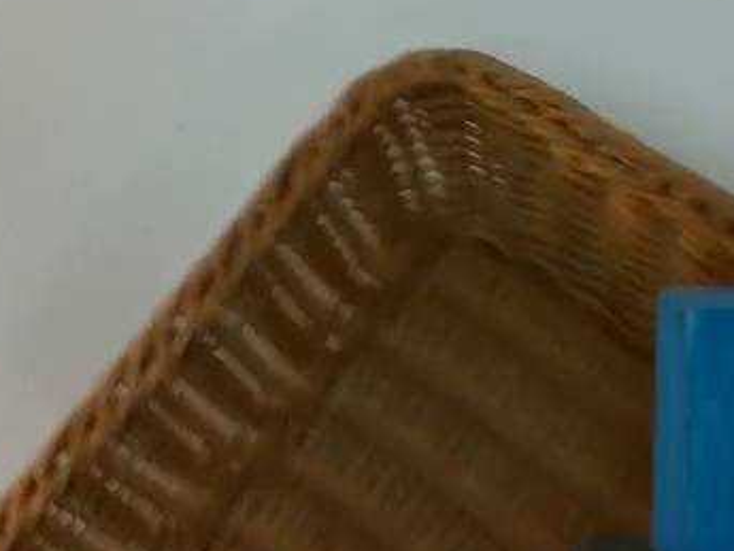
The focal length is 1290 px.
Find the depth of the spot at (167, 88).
Close to 0.493 metres.

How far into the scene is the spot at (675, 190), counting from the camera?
Around 0.361 metres.

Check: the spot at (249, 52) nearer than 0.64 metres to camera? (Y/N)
Y

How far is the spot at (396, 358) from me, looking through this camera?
About 0.414 metres from the camera.

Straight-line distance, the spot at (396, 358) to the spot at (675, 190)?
0.107 metres

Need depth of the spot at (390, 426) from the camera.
That's 0.405 metres.

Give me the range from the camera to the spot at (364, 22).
0.485 metres from the camera.

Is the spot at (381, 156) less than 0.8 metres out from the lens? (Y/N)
Y

